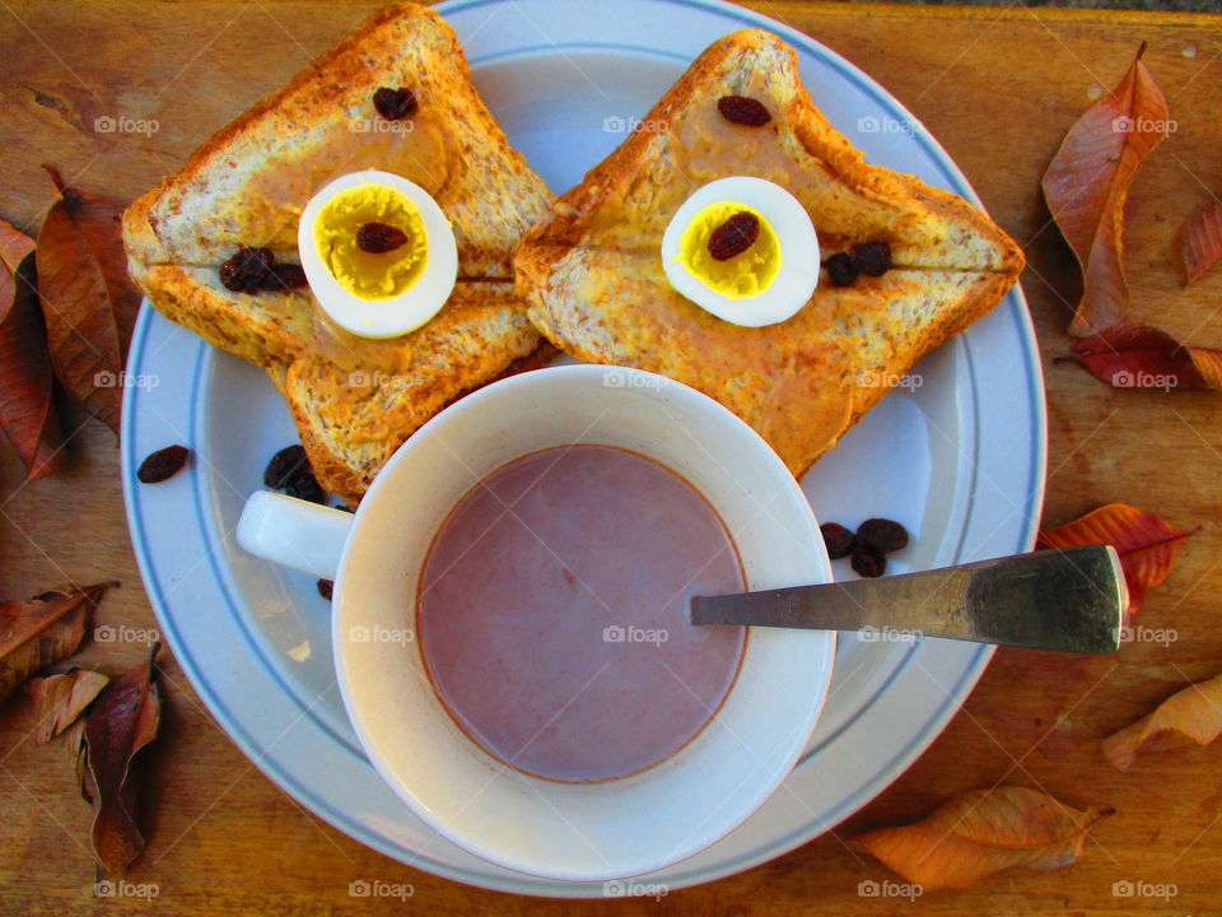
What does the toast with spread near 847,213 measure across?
It's about 11.1 cm across.
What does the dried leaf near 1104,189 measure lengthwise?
Looks like 7.8 cm.
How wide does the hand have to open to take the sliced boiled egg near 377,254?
About 4.0 cm.
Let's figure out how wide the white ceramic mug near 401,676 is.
Probably around 9.8 cm.
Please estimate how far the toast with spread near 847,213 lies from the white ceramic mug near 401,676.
Roughly 15.3 cm.
